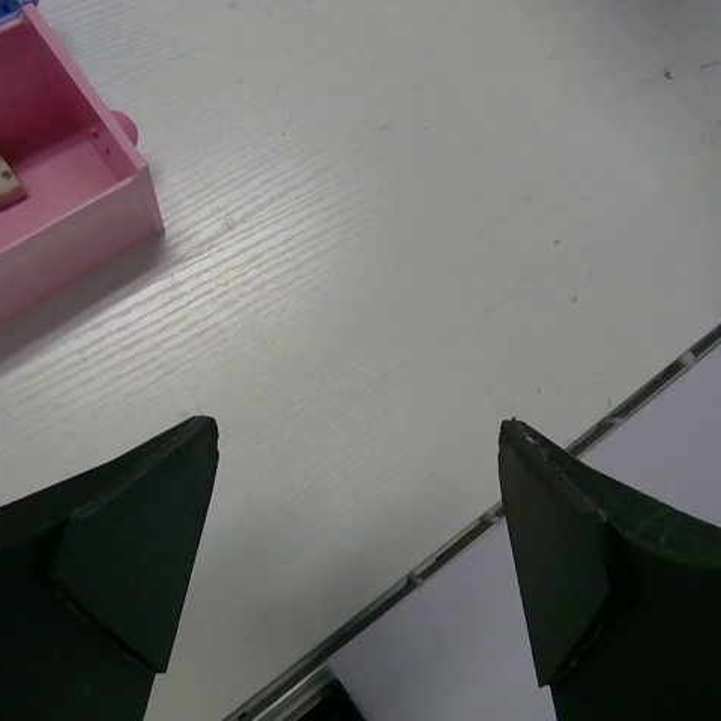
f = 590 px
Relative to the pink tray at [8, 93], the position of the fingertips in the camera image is lower.
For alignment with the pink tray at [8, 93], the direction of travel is left.
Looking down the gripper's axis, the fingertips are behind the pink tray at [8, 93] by 160 mm.
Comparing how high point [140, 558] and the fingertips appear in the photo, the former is lower.
